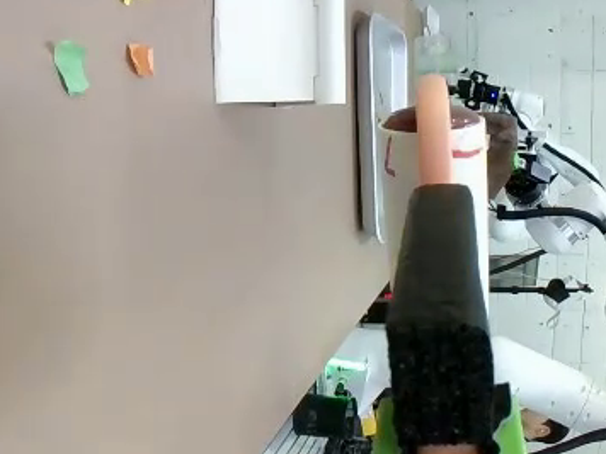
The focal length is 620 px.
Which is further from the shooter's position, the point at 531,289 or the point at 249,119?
the point at 531,289

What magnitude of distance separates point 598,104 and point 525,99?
5.879 ft

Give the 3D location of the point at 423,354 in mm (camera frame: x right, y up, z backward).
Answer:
(20, -22, -102)

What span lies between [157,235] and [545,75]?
12.353 ft

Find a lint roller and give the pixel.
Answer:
(433, 157)

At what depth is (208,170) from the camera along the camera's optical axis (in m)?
0.483

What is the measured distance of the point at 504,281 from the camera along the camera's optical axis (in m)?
2.814

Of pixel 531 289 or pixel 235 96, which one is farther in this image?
pixel 531 289

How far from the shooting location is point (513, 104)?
214.6 cm

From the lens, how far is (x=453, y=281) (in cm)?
11.2

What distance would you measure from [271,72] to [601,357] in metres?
3.856

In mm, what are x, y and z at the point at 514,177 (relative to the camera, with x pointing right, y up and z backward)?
(404, 96, -1133)

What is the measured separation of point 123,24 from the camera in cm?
36.2

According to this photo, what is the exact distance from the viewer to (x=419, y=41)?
2.406 meters

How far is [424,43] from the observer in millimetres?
2428

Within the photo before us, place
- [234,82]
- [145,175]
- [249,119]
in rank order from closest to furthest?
[145,175]
[234,82]
[249,119]

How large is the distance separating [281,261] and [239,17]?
0.854 ft

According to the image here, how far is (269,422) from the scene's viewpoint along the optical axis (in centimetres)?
60.1
